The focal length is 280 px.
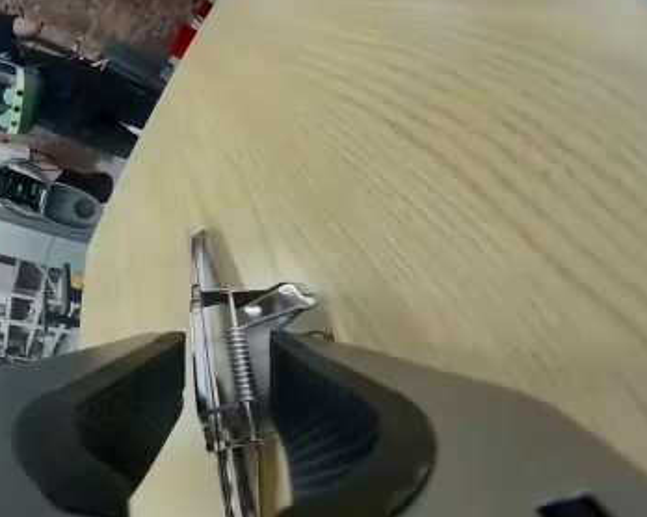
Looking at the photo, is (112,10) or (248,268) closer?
(248,268)

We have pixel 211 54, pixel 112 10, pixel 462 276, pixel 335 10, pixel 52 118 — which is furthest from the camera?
pixel 112 10

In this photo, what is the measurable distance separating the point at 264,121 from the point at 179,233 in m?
0.112

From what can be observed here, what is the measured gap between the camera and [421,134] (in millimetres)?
101

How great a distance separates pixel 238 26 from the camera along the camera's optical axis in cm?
20.8

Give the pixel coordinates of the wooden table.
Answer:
[517,203]

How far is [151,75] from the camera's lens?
1563 mm

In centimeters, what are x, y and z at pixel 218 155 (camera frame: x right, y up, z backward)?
(-7.4, 7.4, -18.5)

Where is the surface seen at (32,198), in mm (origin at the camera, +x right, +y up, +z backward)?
(-1973, 324, -1232)

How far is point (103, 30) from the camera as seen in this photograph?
1.237 meters

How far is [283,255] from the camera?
133 mm

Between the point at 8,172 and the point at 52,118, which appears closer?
the point at 52,118

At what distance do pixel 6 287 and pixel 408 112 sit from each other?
4.441m

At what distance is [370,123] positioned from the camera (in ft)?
0.373

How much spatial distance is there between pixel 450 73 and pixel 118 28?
258.3 cm

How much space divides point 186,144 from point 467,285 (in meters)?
0.245

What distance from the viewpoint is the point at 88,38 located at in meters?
1.209

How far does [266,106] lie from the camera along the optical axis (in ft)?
0.522
